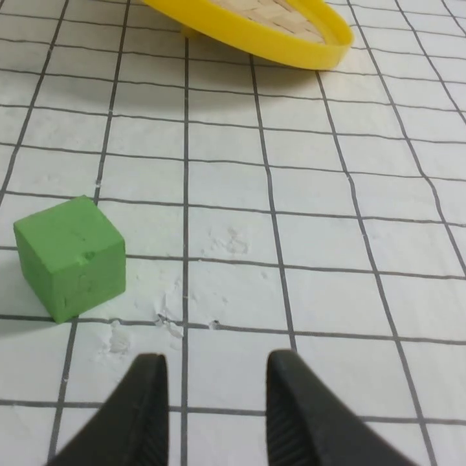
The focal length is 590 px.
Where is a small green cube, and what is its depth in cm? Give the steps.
Position in the image: (68, 240)
Endpoints: (49, 208), (97, 304)
Size in pixels = √((97 − 49)² + (304 − 208)²) = 107 px
Real size ≈ 4.6 cm
Distance from the camera = focal length × real size ÷ size in pixels = 590 × 4.6 ÷ 107 = 25.4 cm
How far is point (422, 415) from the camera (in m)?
0.239
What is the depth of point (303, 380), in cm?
10.1
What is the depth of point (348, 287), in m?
0.284
